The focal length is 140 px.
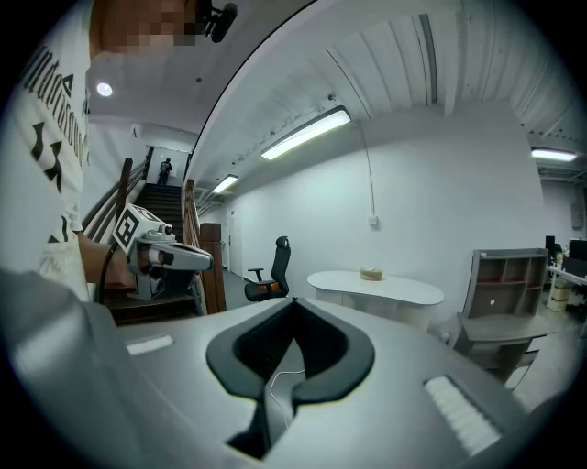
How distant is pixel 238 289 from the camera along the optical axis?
2.804 metres

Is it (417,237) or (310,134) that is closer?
(417,237)

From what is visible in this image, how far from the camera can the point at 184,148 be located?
15.623ft

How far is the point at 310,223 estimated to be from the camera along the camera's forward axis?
1972 mm

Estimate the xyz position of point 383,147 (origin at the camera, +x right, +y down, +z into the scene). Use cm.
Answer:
(99.1, -92.1, 123.1)

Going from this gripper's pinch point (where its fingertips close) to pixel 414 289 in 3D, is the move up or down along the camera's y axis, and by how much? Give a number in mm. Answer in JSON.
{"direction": "down", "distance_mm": 409}

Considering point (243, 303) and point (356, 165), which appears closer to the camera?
point (356, 165)

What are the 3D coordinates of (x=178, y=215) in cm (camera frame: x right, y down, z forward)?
(-309.4, -41.7, 306.0)

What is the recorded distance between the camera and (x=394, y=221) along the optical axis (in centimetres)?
121.2

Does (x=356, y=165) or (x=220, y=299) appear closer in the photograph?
(x=220, y=299)

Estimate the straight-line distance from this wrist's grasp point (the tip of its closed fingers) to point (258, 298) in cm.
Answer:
174.6

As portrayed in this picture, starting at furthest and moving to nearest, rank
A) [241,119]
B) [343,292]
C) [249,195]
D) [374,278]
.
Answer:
[249,195]
[241,119]
[374,278]
[343,292]

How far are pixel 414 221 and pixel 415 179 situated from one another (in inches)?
16.41

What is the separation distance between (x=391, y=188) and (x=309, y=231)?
117.9cm

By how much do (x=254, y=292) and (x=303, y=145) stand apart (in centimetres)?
233.5

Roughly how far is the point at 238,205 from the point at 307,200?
245.0cm

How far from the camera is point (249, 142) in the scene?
1.894 metres

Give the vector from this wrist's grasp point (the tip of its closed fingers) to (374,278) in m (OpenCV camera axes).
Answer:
(0.759, 0.384, 1.041)

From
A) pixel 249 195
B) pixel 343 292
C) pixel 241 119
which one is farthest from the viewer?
pixel 249 195

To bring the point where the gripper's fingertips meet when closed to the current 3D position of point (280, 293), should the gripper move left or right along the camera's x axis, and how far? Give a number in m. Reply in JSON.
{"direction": "left", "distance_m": 0.179}

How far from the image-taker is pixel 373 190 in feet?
4.440

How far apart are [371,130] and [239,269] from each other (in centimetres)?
412.9

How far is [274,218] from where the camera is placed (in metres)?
2.560

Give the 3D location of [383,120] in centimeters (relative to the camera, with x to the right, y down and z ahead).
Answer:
(104.7, -129.5, 118.1)

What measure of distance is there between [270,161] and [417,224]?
2.625m

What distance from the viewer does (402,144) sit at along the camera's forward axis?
3.578 ft

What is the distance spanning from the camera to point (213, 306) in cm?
103.0
